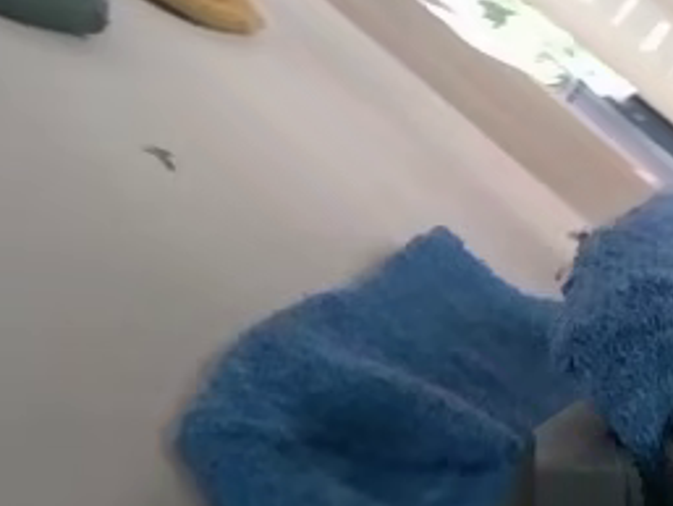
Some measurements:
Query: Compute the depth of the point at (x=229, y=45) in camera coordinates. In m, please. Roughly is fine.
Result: ~0.30 meters
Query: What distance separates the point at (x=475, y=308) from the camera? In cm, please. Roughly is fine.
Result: ~21 centimeters
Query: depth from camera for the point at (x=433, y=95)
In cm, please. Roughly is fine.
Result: ~44 centimeters
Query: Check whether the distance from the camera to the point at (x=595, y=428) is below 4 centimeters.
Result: No
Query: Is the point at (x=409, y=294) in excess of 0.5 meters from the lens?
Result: No
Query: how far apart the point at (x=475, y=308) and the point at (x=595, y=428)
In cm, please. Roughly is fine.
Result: ~13 centimeters
